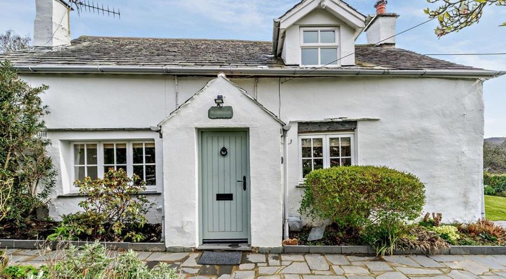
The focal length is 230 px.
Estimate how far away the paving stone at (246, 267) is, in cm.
443.0
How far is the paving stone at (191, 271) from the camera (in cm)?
428.1
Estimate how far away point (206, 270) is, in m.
4.28
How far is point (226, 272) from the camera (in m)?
4.28
